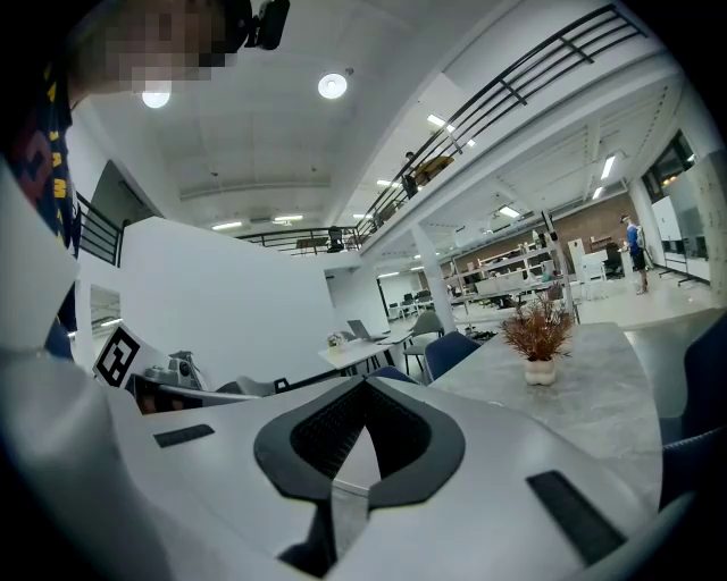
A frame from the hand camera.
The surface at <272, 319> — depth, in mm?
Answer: 2627
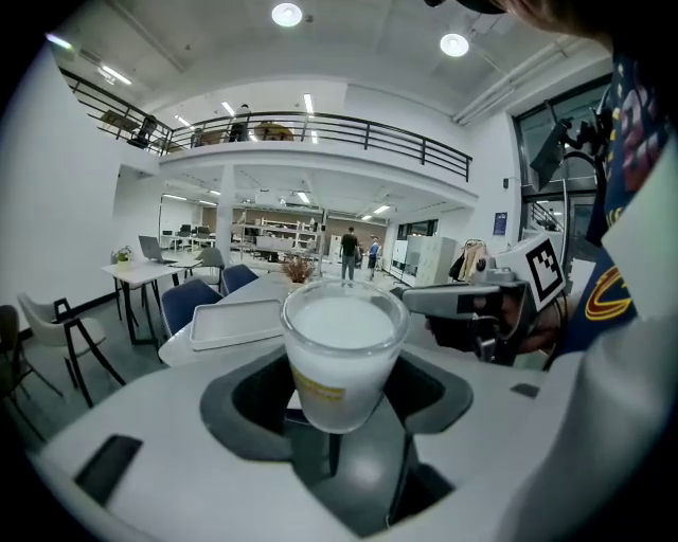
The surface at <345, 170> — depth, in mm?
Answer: 2703
